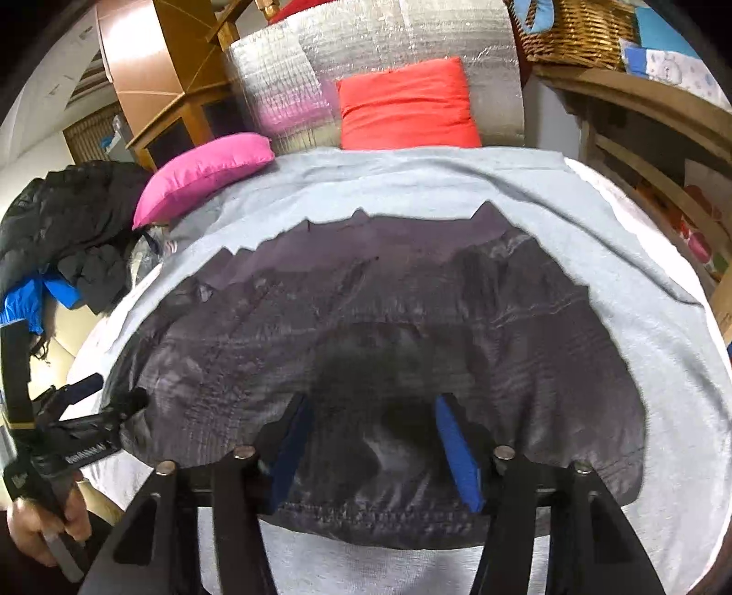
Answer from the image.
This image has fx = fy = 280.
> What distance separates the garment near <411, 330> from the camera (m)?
0.17 m.
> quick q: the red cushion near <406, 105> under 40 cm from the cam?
No.
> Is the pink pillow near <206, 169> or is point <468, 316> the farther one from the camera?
The pink pillow near <206, 169>.
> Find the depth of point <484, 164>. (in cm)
47 cm.
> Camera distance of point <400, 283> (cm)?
19 cm.
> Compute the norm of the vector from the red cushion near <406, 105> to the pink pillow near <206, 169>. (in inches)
22 in.
